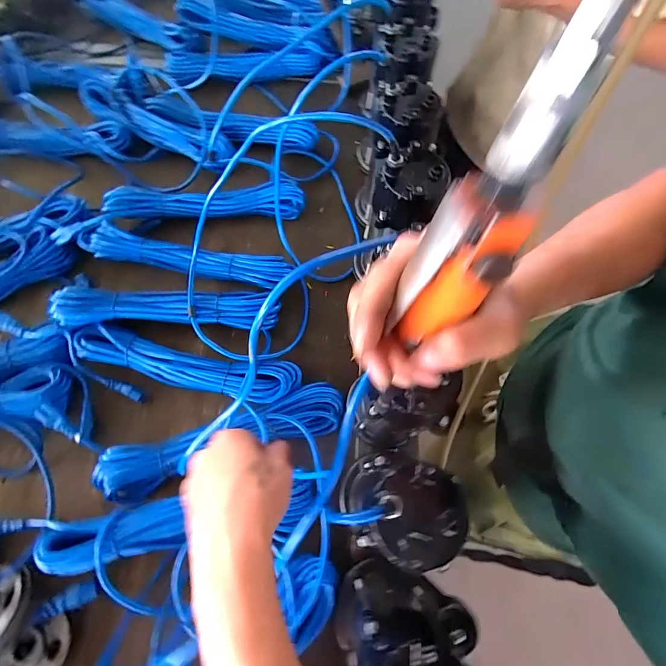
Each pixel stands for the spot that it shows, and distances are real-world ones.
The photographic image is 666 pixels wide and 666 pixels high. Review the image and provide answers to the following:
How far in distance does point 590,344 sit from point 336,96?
77.7 centimetres

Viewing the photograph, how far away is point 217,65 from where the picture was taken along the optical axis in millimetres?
824

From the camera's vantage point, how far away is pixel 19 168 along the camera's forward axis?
2.361 ft

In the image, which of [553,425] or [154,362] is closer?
[553,425]

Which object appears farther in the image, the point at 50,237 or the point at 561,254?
the point at 50,237

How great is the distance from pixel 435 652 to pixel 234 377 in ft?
1.301

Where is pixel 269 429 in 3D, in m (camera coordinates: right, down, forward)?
(-0.091, 0.140, 0.527)

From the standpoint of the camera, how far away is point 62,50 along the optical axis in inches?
34.76

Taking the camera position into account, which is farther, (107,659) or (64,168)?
(64,168)

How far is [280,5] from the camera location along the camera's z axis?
2.861ft

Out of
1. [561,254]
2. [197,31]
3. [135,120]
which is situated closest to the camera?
[561,254]

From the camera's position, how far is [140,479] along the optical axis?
509 millimetres

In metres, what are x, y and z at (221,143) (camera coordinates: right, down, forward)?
(-0.216, -0.367, 0.703)

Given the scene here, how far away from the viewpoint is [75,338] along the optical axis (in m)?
0.569

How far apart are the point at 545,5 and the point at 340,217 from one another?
0.477 meters

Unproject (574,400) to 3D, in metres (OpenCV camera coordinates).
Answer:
(0.224, 0.063, 0.337)

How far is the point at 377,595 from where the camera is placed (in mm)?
456

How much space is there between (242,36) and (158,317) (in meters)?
0.746

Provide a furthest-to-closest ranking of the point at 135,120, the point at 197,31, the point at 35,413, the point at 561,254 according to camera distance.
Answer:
the point at 197,31 → the point at 135,120 → the point at 35,413 → the point at 561,254

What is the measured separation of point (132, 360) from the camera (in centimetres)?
56.3

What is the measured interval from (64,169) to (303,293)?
0.583 metres

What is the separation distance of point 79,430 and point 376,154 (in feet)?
1.941

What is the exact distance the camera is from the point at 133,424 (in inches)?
22.66
